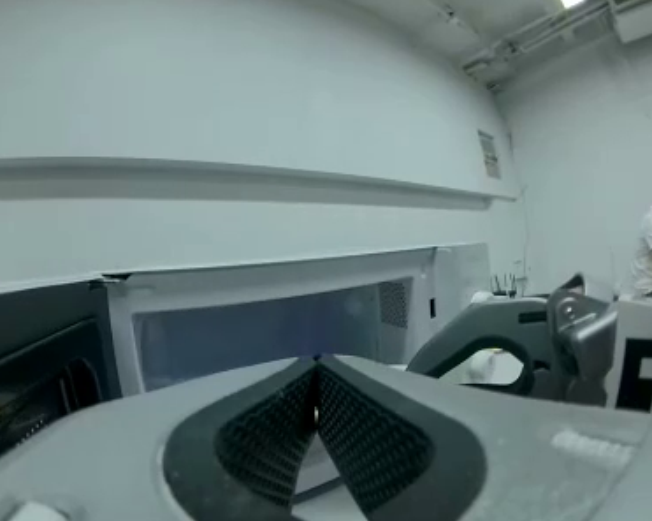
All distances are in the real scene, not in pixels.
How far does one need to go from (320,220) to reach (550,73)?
3567 millimetres

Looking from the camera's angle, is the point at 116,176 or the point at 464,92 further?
the point at 464,92

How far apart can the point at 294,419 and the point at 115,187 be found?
4.733ft

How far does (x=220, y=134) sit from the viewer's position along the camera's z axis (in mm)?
1196

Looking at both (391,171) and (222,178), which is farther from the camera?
(391,171)

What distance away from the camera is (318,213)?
1.621 meters

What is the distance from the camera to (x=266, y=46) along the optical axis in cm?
129.9

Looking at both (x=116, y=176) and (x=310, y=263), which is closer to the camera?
(x=310, y=263)

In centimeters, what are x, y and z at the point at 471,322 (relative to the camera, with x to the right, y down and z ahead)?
(9.3, 4.2, 15.9)

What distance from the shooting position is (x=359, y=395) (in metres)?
0.081

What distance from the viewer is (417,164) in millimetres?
1935

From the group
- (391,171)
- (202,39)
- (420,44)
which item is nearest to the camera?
(202,39)

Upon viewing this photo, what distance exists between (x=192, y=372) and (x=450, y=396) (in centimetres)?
47.1

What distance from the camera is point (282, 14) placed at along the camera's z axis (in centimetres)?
134.8

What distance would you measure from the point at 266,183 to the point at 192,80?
69.6cm

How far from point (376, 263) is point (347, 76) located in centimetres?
185.5

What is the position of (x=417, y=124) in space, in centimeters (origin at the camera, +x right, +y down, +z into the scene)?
(76.7, -111.4, 196.4)

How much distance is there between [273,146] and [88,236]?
103.8 cm

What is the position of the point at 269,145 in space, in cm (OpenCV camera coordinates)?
(-30.5, -61.8, 132.9)

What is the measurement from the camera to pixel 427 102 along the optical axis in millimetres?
2069

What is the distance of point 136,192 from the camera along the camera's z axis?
1.101 metres

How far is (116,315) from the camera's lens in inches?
6.42

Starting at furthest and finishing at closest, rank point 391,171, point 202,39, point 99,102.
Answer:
point 391,171 → point 202,39 → point 99,102
